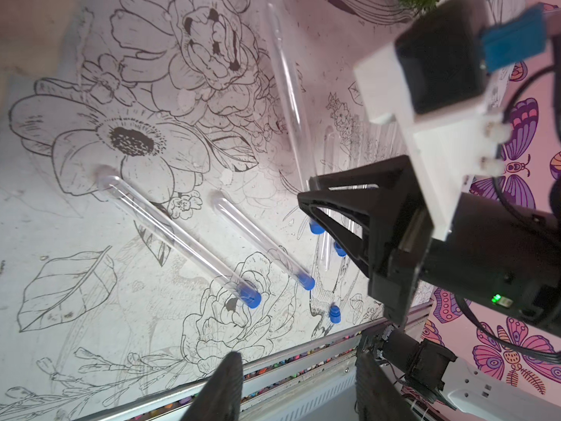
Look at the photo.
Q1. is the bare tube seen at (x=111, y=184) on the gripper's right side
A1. No.

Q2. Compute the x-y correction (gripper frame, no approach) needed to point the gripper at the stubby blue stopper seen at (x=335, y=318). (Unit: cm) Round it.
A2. It's 5 cm to the right and 19 cm down.

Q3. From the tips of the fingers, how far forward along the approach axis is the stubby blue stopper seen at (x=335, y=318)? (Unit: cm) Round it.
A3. 21 cm in the pointing direction.

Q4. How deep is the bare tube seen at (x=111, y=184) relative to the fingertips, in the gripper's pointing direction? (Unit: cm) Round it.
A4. Approximately 8 cm.

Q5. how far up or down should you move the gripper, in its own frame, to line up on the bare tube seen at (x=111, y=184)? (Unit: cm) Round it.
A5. The up/down move of the end effector in its own frame that lines it up with the bare tube seen at (x=111, y=184) is 4 cm up.

